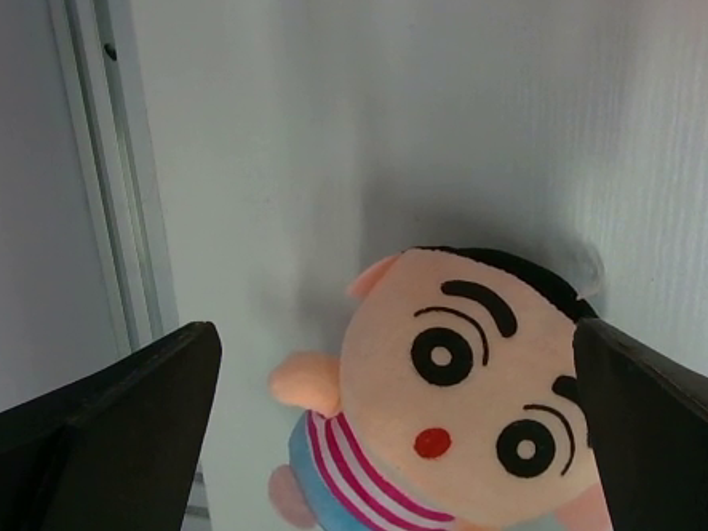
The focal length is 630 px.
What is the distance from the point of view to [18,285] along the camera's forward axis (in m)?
0.34

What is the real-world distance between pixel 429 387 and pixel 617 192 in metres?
0.12

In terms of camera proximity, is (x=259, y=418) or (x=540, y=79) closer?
(x=540, y=79)

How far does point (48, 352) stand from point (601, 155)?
0.32 m

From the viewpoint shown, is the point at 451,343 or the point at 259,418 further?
the point at 259,418

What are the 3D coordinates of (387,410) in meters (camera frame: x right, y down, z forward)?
(0.013, 0.054, 0.232)

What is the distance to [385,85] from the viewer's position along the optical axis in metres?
0.28

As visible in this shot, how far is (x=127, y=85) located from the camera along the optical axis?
32.4 centimetres

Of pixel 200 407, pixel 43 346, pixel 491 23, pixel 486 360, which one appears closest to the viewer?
pixel 200 407

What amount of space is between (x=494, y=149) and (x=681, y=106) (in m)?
0.08

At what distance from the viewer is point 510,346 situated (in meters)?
0.22

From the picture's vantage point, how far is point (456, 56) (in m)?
0.26

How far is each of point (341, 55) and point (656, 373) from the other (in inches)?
8.42

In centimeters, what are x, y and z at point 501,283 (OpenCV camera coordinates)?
(5.6, 0.7, 23.4)

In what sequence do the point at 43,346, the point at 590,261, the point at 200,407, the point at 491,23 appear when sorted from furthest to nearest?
the point at 43,346 → the point at 590,261 → the point at 491,23 → the point at 200,407

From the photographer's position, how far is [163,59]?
0.986ft

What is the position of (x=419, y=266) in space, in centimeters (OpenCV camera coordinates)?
(2.5, 0.0, 24.0)

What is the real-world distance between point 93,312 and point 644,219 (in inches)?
12.55

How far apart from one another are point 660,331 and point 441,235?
11.2 centimetres

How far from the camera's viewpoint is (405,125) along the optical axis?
0.28 meters

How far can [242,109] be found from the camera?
0.30m

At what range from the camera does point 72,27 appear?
1.089 ft

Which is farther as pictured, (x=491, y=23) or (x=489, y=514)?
(x=491, y=23)
